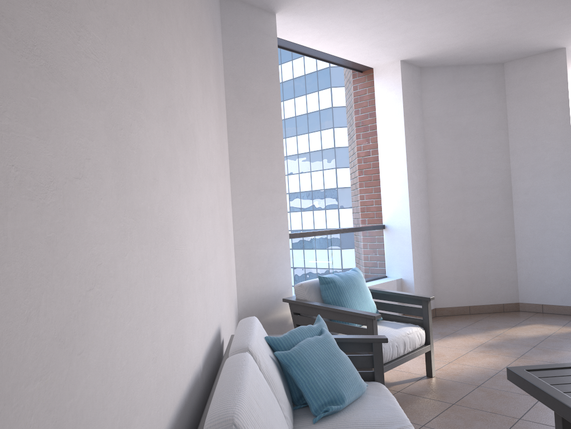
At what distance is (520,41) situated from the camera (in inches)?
199

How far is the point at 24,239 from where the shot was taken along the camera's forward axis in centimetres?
58

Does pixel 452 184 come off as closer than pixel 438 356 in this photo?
No

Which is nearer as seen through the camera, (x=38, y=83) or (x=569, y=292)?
(x=38, y=83)

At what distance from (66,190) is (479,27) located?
4.74 meters

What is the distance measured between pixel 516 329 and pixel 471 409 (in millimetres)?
2229

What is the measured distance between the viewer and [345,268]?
16.7ft

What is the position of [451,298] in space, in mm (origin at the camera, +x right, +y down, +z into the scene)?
(1935, 969, 5747)

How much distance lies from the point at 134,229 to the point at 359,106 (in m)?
5.10

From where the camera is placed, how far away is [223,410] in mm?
1259

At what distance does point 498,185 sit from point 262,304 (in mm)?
3491

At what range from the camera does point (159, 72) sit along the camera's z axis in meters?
1.39

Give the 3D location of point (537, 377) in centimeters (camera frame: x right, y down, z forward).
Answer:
(111, 72, 218)

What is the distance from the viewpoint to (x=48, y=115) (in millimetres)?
664

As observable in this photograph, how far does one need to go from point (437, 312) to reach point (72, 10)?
220 inches

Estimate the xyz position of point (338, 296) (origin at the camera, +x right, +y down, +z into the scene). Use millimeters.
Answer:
(381, 591, 3578)

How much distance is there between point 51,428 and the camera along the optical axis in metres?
0.62

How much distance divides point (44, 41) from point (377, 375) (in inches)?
90.2

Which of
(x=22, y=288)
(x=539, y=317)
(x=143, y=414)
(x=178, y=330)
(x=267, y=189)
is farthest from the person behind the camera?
(x=539, y=317)

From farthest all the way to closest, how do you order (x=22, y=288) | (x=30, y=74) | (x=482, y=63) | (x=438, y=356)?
(x=482, y=63) → (x=438, y=356) → (x=30, y=74) → (x=22, y=288)

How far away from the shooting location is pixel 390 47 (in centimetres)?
501

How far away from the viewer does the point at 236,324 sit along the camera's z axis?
3.37 m
